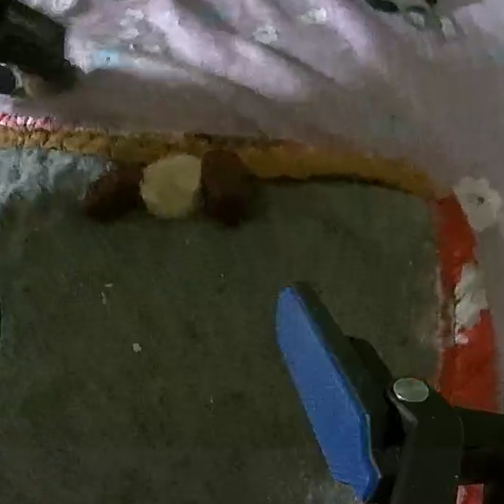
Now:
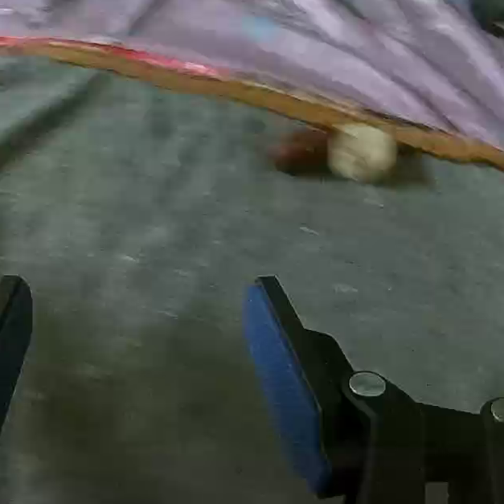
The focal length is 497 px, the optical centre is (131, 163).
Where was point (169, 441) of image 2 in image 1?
out of view
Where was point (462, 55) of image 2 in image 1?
[339, 43]
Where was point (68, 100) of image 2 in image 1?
out of view
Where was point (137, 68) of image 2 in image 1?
out of view
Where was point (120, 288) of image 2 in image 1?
out of view
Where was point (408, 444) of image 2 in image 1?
on the gripper
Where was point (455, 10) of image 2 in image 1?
out of view
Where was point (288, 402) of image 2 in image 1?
on the gripper
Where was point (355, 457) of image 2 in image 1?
on the gripper
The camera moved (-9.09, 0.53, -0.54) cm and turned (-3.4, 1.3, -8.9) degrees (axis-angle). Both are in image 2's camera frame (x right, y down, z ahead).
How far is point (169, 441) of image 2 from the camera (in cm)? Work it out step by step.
In image 1: out of view, so can't triangulate
Estimated depth ≈ 14.2 cm
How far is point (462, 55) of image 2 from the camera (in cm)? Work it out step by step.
In image 1: (339, 43)
Lens distortion: too large to triangulate
Estimated depth ≈ 26.2 cm
